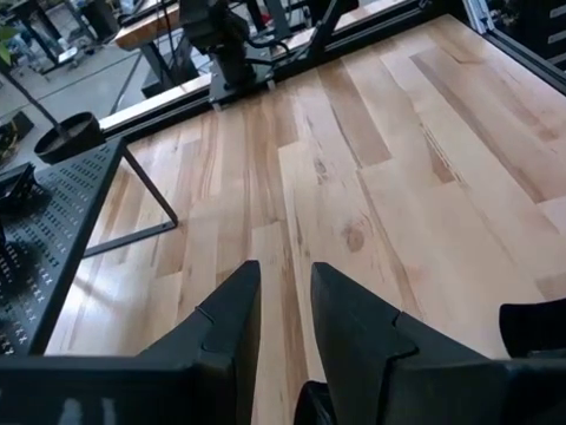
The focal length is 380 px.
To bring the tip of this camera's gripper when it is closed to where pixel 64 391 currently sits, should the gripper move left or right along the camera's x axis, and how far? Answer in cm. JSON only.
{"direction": "left", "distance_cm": 2.2}

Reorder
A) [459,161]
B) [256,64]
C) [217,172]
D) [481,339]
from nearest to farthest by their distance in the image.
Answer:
[481,339], [459,161], [217,172], [256,64]

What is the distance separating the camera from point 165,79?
5.659ft

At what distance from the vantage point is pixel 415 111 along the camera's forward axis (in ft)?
1.63

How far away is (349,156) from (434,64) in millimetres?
209

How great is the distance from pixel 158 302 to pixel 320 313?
361 mm

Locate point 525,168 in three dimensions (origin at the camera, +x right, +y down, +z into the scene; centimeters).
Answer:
(22.8, -4.2, 37.6)

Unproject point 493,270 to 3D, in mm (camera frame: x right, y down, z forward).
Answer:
(168, 47, 315)

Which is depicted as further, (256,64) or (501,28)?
(256,64)

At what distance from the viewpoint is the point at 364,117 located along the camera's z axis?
0.52 metres

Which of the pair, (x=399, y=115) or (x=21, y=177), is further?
(x=399, y=115)

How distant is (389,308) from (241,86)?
658mm

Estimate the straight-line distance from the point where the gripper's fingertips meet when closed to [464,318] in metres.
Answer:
0.24

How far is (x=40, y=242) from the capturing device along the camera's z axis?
0.32 meters

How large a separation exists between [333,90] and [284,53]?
0.515ft

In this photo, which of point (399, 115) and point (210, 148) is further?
point (210, 148)

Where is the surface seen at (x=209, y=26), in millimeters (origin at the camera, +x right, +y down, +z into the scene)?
(-116, -292, 593)

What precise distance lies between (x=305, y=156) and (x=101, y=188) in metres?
0.26

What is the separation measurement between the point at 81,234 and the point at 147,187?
0.15 m

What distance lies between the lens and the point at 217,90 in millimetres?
706

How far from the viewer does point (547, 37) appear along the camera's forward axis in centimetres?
65.3

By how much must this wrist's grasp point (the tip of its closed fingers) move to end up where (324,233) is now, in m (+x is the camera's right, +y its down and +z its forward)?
(0.041, 0.002, 0.294)

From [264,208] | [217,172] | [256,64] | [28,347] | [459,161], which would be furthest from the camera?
[256,64]

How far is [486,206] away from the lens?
361 mm

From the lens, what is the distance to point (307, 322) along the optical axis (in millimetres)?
338

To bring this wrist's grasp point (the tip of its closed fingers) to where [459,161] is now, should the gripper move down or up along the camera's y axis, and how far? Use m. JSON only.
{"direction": "up", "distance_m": 0.074}

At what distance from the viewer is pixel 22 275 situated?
29.6 centimetres
